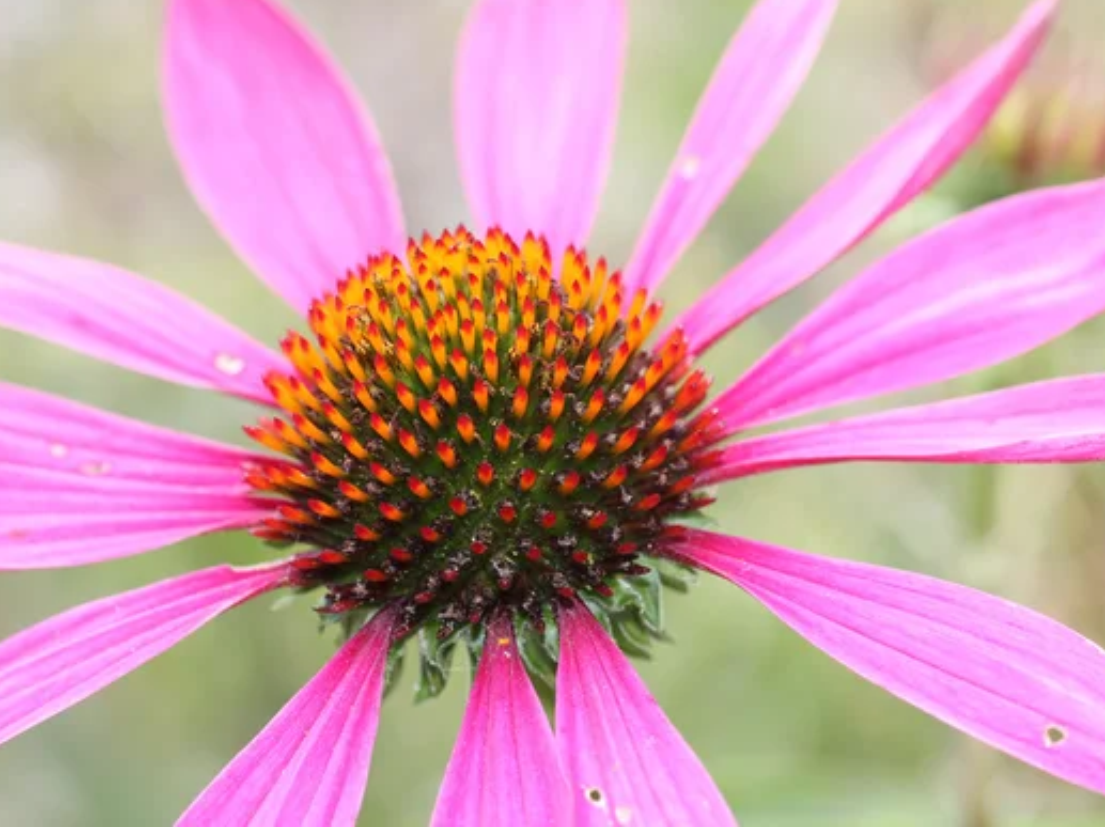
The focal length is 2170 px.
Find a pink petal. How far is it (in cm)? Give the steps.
Location: (873, 184)
Opposite edges: (693, 342), (1056, 1)
Apparent size = sqrt((1056 - 693)^2 + (342 - 1)^2) = 498 px
Real size: about 3.2 cm
Depth = focal length * real size / apparent size = 2170 * 3.2 / 498 = 13.9 cm
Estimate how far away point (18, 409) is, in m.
0.143
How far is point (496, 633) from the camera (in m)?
0.127
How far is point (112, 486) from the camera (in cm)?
14.3
